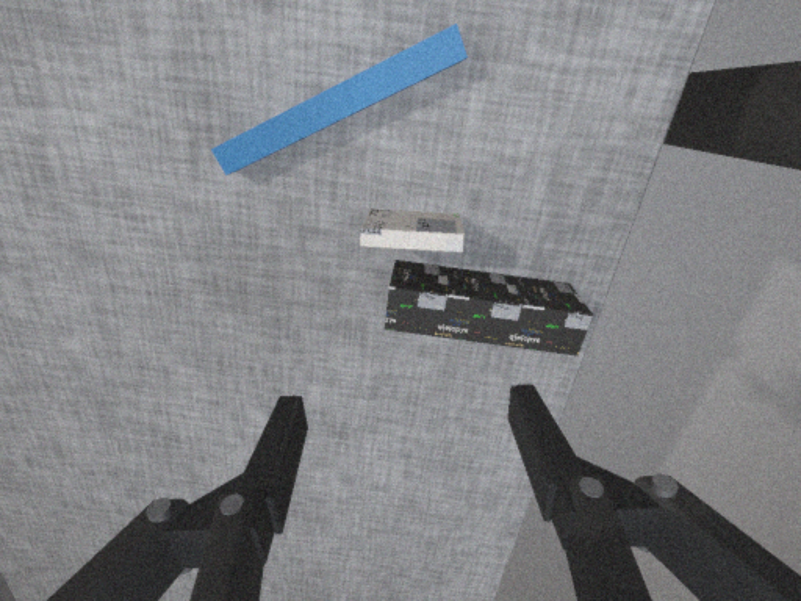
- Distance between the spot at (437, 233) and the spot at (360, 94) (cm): 10.8 cm
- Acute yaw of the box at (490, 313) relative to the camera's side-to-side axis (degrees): 7 deg
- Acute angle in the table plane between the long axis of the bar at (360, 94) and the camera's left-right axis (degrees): 23 deg
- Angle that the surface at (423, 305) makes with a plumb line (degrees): 90 deg
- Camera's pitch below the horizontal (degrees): 64 deg
